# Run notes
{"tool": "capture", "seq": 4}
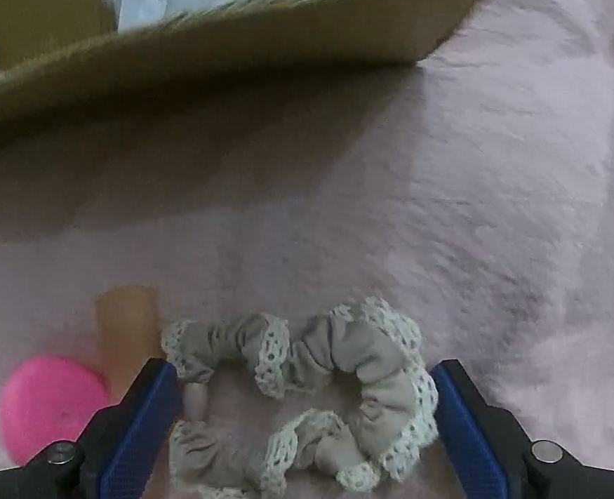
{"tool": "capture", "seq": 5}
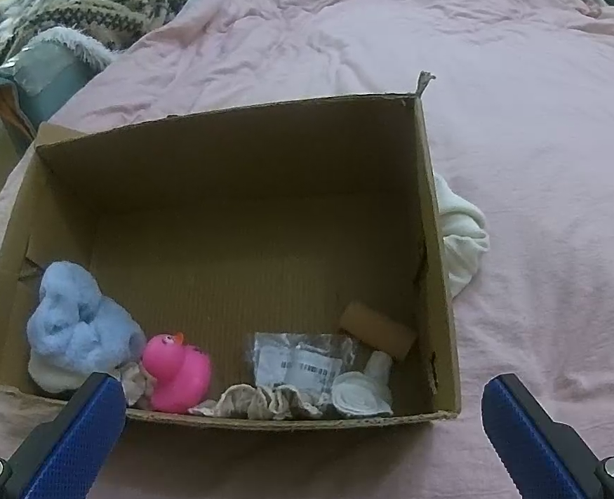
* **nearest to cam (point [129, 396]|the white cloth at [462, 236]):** point [129, 396]
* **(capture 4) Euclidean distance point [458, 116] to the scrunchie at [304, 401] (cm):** 9.7
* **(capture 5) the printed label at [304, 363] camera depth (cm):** 27.6
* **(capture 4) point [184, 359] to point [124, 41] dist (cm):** 8.6
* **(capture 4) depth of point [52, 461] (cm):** 6.7
